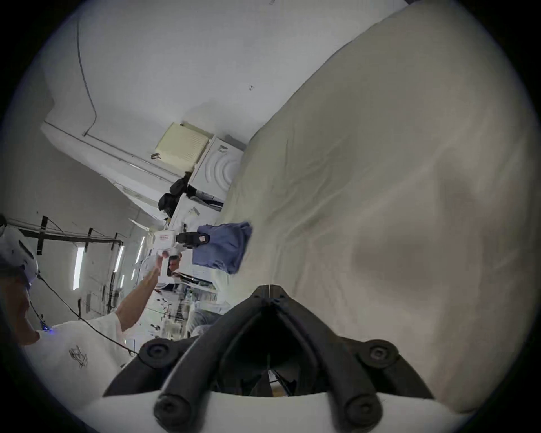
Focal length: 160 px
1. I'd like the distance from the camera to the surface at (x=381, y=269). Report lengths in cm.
13.3 cm.
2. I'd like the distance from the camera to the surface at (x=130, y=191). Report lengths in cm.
239.0 cm.
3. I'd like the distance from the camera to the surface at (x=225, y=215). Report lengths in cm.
91.3 cm.
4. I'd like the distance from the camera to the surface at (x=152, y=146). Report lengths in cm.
174.2 cm.
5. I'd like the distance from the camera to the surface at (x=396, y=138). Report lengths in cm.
15.2 cm.
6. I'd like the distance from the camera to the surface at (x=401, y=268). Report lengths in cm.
11.5 cm.
